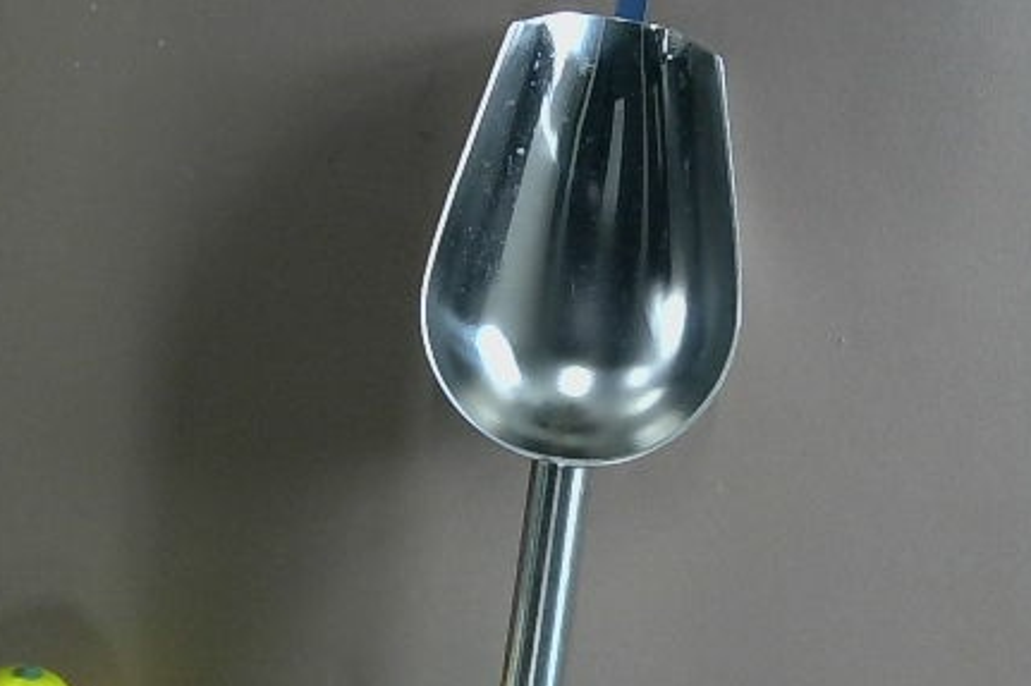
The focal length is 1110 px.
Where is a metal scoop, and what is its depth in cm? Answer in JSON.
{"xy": [582, 271], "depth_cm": 35.1}
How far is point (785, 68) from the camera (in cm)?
38.0
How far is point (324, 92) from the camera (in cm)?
38.1
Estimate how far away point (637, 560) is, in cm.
38.6
